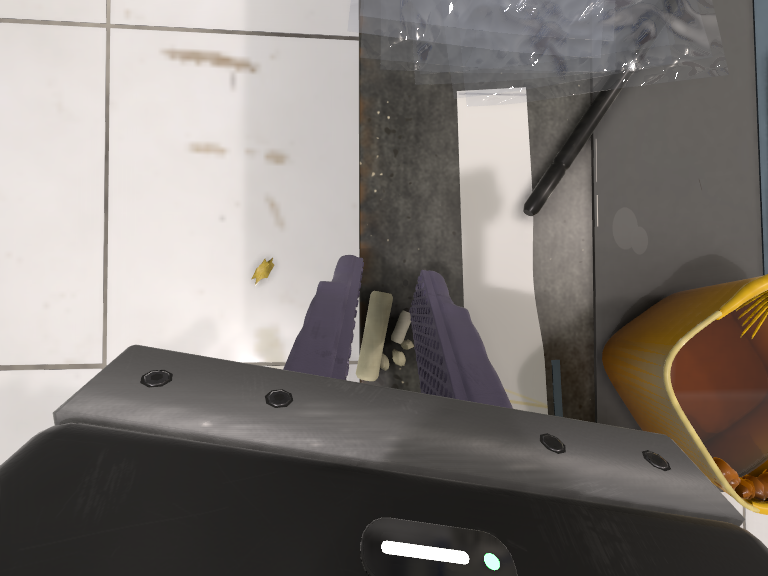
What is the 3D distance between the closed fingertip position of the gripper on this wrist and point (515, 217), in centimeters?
9.0

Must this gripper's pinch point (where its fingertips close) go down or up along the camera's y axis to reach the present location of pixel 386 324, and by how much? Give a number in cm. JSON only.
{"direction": "down", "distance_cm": 2.0}

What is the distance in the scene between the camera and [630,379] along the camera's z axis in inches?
7.57

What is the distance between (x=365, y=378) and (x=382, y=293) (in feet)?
0.15

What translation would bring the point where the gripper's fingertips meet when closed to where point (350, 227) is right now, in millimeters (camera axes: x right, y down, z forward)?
(-32, -55, 166)

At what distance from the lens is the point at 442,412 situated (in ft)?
0.24

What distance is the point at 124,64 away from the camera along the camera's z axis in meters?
0.34

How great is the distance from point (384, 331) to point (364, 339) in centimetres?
1.1

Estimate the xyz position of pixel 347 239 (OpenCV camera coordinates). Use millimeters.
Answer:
(-34, -45, 352)

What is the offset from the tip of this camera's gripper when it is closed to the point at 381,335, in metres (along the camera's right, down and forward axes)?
(-0.003, 0.026, 0.016)

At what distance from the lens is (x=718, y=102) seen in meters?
0.23

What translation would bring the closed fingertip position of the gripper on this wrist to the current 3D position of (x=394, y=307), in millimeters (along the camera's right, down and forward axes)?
(4, 12, 28)

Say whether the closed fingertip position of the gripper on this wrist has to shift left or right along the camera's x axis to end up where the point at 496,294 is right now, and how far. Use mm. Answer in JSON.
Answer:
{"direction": "right", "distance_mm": 62}

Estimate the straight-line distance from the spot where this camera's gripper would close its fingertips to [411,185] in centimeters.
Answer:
6.6

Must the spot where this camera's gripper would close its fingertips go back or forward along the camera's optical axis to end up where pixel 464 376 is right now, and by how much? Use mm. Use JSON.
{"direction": "back", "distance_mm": 82}

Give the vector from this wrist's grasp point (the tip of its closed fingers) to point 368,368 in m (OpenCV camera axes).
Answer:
(-0.010, 0.043, 0.014)

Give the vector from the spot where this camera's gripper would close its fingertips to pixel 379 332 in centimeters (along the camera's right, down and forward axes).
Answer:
(-0.4, 2.4, 1.5)

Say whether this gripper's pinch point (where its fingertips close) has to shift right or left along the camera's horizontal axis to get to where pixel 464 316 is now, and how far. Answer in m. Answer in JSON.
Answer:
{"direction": "right", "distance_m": 0.028}

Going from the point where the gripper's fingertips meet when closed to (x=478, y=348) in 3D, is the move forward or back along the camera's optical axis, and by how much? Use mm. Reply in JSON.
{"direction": "back", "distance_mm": 65}
